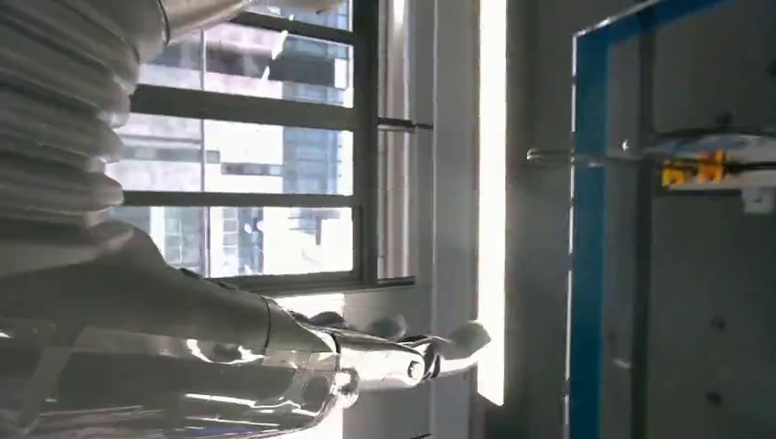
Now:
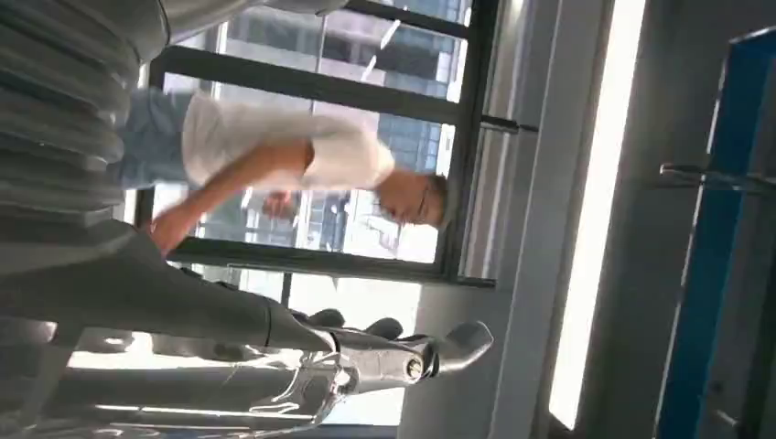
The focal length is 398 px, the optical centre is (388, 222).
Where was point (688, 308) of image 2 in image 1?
[578, 274]
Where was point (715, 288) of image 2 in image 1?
[596, 252]
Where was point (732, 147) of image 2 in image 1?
[591, 127]
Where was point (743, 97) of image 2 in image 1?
[592, 83]
